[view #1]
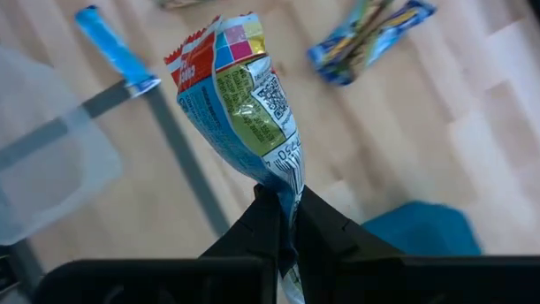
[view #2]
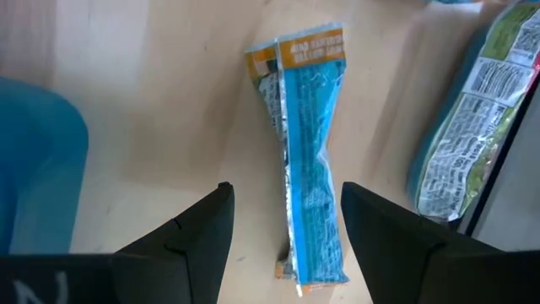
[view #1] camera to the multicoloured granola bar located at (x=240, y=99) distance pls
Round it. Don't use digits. Eight centimetres
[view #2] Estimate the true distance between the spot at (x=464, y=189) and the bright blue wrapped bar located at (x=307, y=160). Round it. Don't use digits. Ten centimetres
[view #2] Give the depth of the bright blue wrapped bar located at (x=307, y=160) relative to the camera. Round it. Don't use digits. Twelve centimetres
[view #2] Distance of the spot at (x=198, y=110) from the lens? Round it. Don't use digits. Thirteen centimetres
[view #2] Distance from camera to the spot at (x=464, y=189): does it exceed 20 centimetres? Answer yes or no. No
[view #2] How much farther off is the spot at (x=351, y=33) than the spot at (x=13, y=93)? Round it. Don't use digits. Four centimetres
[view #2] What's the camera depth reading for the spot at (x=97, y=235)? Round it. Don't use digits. Thirteen centimetres
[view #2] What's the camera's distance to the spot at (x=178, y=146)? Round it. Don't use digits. Thirteen centimetres
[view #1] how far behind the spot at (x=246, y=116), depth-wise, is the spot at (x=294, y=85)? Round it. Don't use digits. Twenty-seven centimetres
